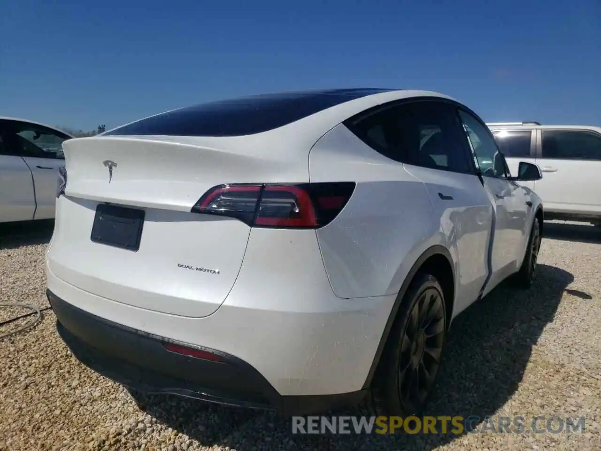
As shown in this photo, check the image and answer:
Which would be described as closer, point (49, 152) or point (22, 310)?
point (22, 310)

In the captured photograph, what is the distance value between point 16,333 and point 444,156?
9.87 ft

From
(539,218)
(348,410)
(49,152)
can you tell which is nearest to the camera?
(348,410)

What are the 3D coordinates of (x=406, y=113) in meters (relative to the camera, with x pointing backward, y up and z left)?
(-2.49, 0.61, -0.58)

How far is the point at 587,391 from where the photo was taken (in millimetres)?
2609

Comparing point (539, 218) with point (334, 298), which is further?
point (539, 218)

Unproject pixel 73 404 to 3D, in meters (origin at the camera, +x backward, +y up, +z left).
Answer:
(-2.33, -0.91, 1.15)

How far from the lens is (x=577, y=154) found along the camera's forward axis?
7.79 metres

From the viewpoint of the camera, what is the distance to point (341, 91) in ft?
8.45

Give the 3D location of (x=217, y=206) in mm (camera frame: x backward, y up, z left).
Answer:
(-1627, 68, 296)

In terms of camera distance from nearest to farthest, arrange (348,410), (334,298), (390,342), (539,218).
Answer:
(334,298) < (390,342) < (348,410) < (539,218)

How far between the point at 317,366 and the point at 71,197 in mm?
1414

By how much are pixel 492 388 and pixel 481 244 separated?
0.87 meters

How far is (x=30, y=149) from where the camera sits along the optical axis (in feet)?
19.3

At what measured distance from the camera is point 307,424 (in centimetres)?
220

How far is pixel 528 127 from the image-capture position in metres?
8.10

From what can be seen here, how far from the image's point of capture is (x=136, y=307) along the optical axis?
174 cm

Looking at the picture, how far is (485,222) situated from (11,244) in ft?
18.6

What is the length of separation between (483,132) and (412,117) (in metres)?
1.35

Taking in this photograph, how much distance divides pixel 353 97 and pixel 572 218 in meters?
7.13

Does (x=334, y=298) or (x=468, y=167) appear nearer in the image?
(x=334, y=298)

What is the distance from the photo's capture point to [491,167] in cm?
341

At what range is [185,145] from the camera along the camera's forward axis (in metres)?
1.72
